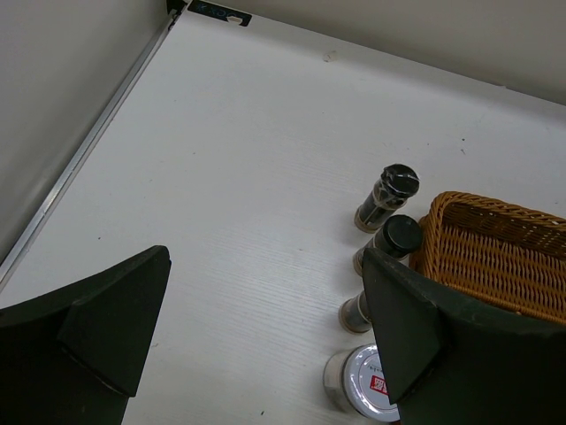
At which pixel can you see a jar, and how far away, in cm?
[367, 384], 28.5 cm

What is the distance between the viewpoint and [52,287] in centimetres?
38.3

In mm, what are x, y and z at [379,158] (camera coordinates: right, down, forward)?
(151, -83, 505)

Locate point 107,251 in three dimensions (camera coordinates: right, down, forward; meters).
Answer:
(-0.199, 0.041, 0.407)

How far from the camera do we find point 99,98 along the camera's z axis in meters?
0.537

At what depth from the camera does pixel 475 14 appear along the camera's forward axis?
53.1cm

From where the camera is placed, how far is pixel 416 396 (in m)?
0.091

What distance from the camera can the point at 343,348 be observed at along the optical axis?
385 mm

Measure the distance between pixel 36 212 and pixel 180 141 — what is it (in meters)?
0.210

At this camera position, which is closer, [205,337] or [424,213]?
[205,337]

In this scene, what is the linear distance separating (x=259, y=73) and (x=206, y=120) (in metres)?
0.127

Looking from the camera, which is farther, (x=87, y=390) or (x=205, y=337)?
(x=205, y=337)

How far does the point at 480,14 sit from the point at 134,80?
0.546 m

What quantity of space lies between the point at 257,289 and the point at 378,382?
168mm

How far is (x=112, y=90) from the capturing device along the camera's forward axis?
563 millimetres

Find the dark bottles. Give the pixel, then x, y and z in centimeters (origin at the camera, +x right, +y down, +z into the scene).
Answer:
[387,197], at (12.0, -1.9, 37.5)

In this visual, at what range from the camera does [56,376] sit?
0.076 meters

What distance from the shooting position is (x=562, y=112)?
587 millimetres
